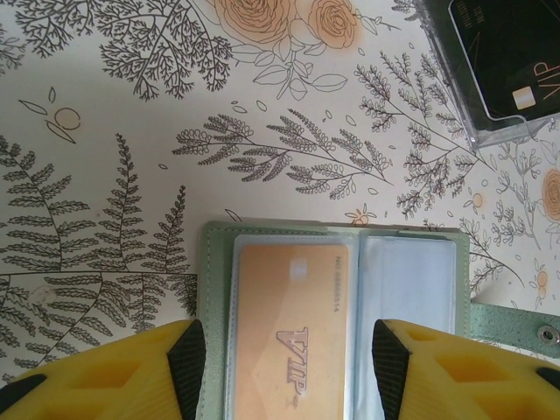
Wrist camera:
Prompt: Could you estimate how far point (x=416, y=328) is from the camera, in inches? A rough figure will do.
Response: around 3 inches

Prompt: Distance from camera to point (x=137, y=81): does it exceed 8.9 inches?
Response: no

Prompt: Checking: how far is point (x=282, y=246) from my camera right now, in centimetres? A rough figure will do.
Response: around 15 centimetres

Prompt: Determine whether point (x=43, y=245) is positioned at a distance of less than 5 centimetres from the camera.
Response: no

